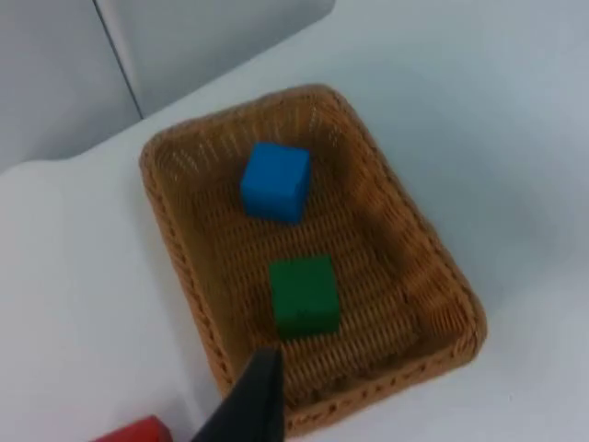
gripper opening for the green cube near (306,303)	4.8 centimeters.
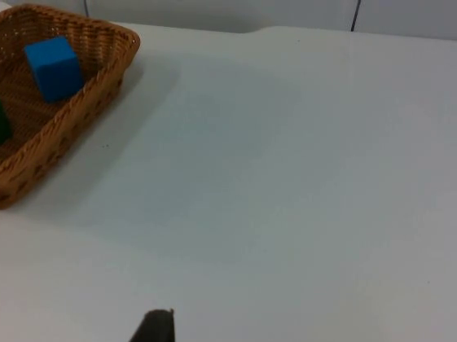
gripper opening for the blue cube	5.3 centimeters.
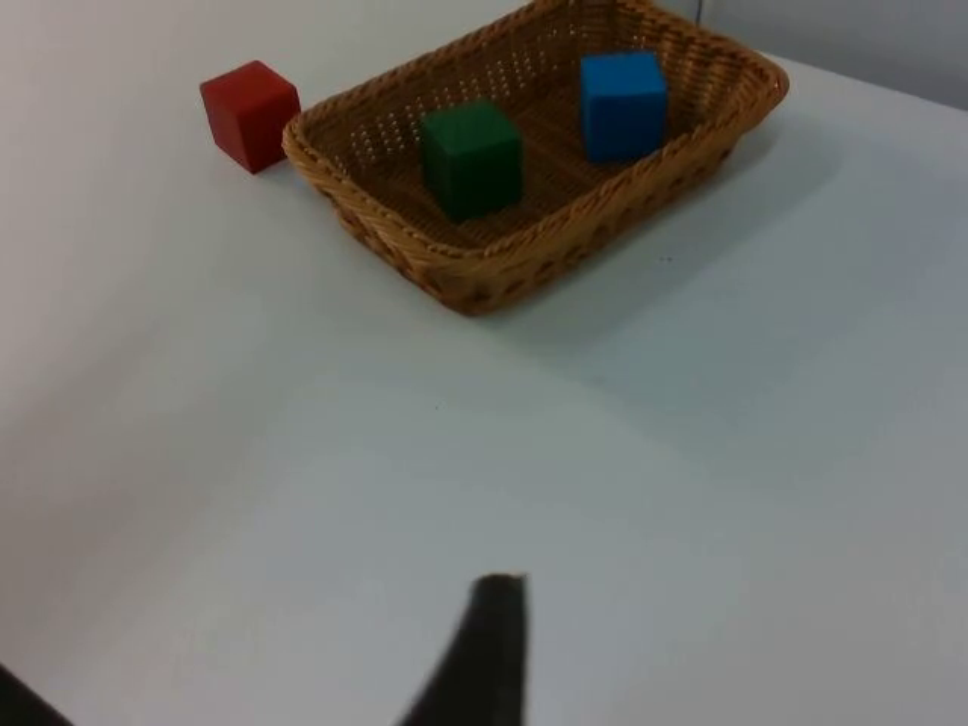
gripper opening for the red cube near (250,102)	6.7 centimeters.
